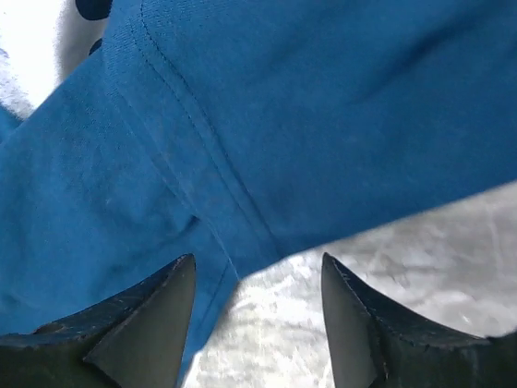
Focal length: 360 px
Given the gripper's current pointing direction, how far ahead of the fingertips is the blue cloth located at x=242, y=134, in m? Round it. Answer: The remaining forward travel before the fingers are even with the blue cloth located at x=242, y=134 is 0.04 meters.
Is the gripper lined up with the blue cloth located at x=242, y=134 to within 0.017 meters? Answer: no
